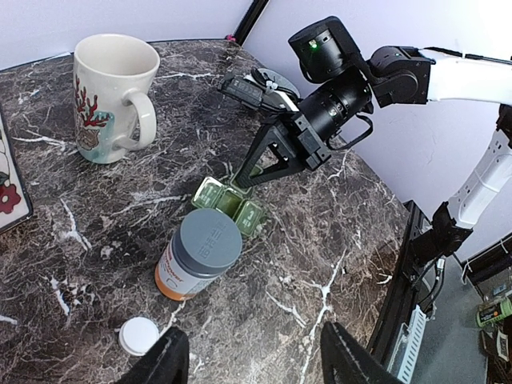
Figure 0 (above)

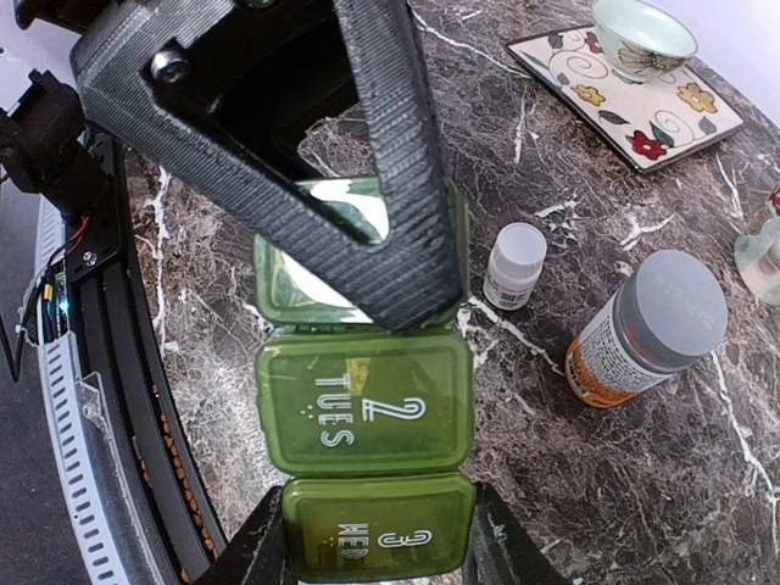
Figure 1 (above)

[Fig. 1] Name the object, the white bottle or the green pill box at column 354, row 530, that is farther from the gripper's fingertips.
the white bottle
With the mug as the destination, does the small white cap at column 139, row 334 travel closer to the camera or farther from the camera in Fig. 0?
farther
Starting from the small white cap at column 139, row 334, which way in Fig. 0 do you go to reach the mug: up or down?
up
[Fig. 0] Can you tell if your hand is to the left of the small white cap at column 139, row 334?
no
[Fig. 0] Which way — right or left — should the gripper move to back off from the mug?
right
